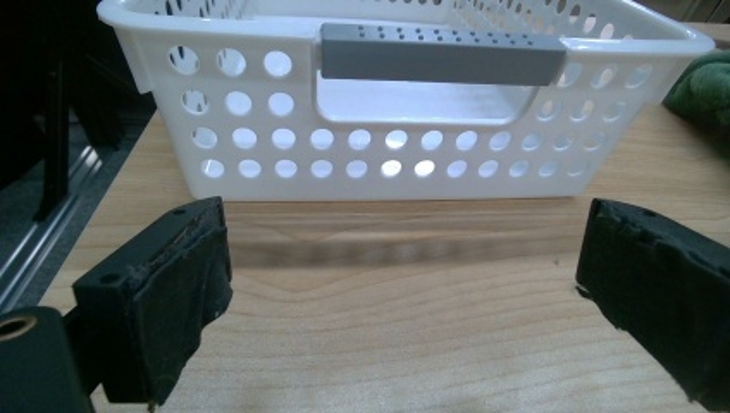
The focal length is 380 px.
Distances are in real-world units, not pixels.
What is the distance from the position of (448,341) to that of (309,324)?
5.0 centimetres

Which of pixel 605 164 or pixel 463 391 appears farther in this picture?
pixel 605 164

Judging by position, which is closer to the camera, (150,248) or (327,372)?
(150,248)

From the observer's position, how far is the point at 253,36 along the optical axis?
116mm

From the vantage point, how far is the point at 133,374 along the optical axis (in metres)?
0.060

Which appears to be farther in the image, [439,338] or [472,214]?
[472,214]

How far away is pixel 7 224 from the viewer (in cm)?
76.4

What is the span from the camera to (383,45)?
116 mm

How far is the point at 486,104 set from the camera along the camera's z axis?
259 mm

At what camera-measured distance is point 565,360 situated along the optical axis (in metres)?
0.130

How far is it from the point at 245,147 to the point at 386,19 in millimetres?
278

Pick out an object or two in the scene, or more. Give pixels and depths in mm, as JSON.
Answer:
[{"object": "basket", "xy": [414, 95], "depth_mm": 261}]

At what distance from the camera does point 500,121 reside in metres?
0.153

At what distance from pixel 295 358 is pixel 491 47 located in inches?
4.72

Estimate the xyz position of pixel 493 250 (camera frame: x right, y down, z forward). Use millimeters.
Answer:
(56, 19, 164)

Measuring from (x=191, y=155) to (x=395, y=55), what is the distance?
0.089 m

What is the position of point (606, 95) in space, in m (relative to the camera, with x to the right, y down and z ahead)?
(0.096, -0.044, 0.148)

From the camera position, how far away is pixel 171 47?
11.7cm
